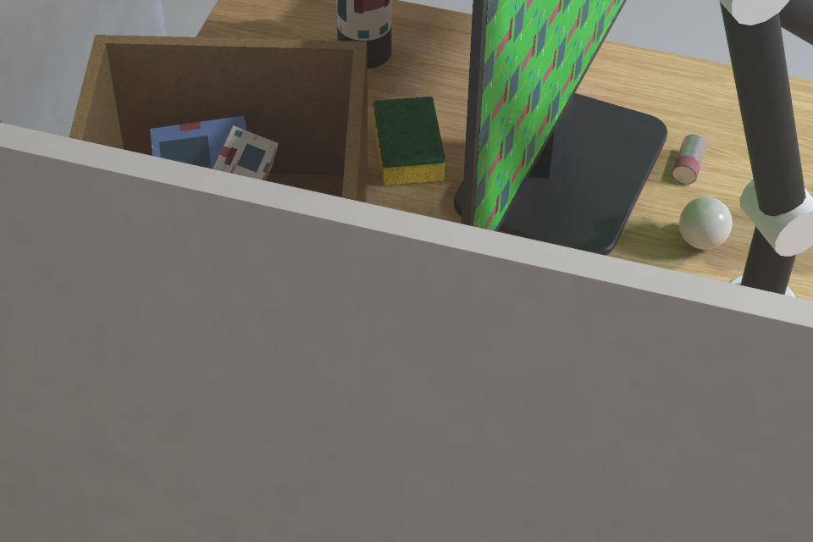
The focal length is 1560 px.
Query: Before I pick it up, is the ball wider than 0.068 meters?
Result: No
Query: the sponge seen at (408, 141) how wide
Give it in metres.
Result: 0.07
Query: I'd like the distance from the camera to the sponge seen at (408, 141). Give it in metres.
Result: 1.59
